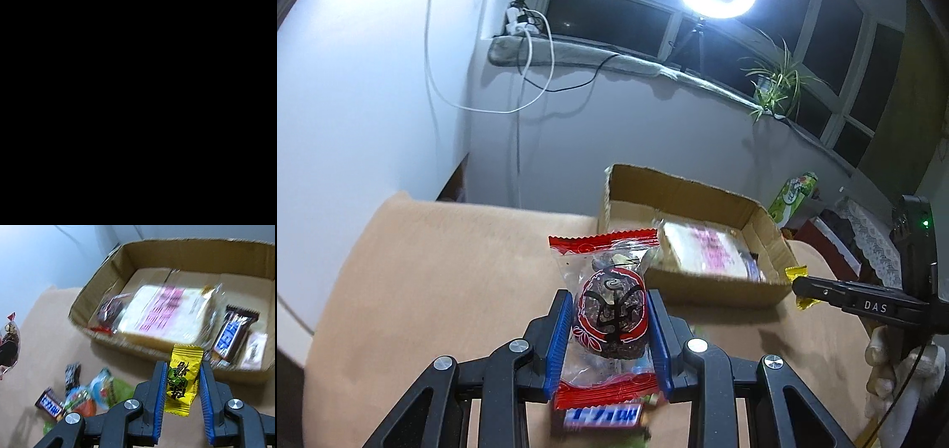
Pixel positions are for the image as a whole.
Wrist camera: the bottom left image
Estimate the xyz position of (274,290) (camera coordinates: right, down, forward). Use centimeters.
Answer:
(17.3, -5.8, 19.6)

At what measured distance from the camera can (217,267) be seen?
0.252 metres

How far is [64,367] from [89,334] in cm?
11.2

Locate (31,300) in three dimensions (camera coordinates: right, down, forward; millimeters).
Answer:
(-312, -93, 492)

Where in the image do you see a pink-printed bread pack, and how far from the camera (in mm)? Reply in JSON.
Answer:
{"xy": [166, 315], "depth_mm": 212}

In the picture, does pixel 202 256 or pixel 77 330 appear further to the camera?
pixel 77 330

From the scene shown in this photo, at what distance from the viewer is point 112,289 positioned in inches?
12.69

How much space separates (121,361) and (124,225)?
0.631m

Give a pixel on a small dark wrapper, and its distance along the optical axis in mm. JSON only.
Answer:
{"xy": [73, 372], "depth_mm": 277}

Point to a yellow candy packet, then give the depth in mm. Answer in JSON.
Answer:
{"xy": [183, 380], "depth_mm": 115}

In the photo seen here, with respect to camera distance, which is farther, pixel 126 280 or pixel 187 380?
pixel 126 280

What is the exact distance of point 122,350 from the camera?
0.787 feet

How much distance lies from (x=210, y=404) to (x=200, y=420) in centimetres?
12.2

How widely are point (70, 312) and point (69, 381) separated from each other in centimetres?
9.9

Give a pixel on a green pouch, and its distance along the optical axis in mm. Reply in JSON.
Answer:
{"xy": [113, 391], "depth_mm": 222}

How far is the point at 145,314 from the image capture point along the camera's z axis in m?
0.226

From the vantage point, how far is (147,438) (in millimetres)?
68

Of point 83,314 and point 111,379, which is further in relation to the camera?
point 83,314

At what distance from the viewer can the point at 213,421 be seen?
6.7 centimetres

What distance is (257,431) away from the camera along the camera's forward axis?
0.053 metres

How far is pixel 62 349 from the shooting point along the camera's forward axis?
329 mm
